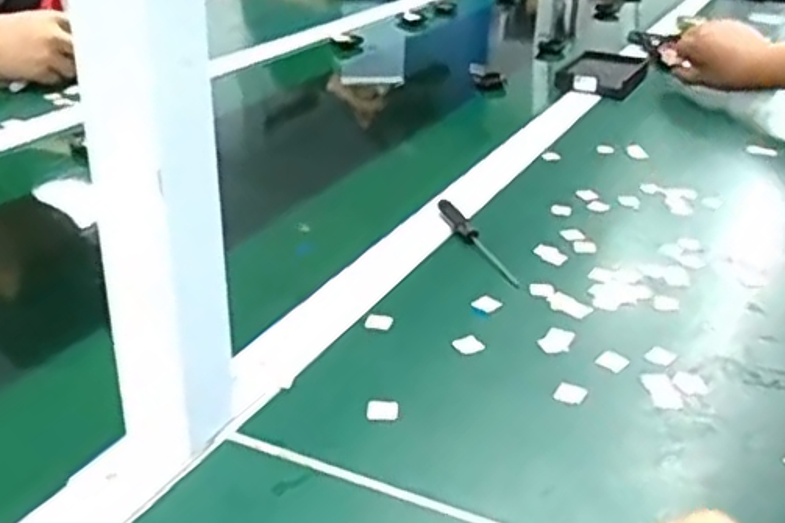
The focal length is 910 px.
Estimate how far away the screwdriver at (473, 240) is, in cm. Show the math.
Opposite edges: (443, 199), (514, 287)
Real span parallel to the image plane ≈ 8.7 cm
Span in the image = sqrt((514 - 443)^2 + (287 - 199)^2) = 113 px
Distance from the camera = focal length * real span / span in the image = 910 * 8.7 / 113 = 70.1 cm
